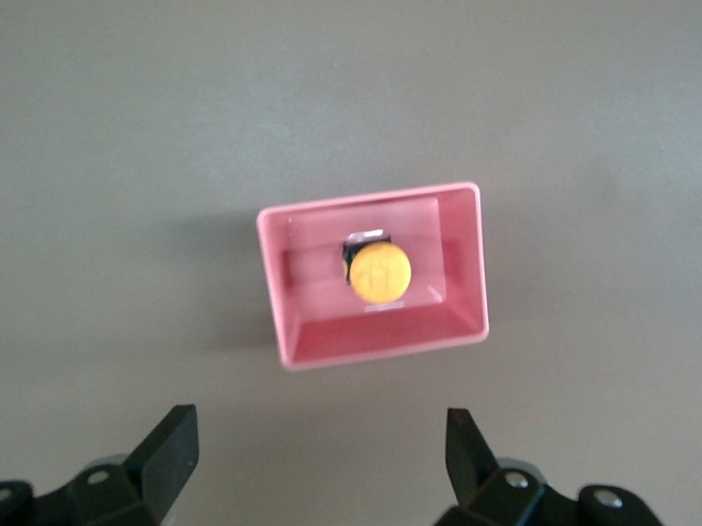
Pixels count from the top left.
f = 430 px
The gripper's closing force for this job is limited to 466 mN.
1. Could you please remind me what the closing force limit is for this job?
466 mN
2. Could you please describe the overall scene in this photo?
A pink rectangular container sits on a plain grey surface, with a small object that has a round yellow top inside it. Two dark gripper fingers reach in from the bottom corners of the view.
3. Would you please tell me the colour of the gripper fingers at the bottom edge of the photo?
The gripper fingers are black.
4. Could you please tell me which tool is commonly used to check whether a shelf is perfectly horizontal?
A spirit level
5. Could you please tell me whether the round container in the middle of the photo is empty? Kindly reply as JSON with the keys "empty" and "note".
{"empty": false, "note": "The container is actually rectangular rather than round, and there is an object inside it."}
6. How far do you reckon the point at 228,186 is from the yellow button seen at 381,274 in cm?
14.5cm.
